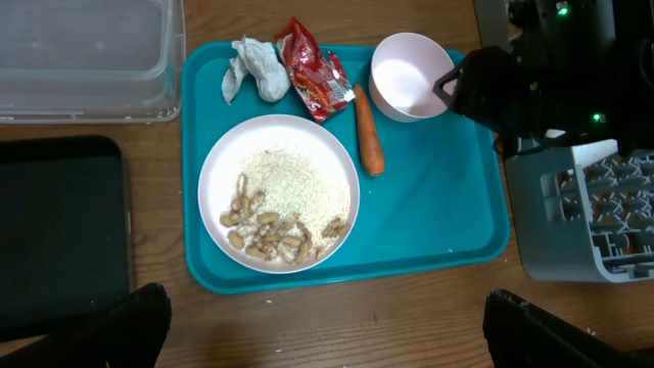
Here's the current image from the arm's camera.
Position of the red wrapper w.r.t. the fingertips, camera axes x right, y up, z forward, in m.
(-0.013, 0.177, 0.331)
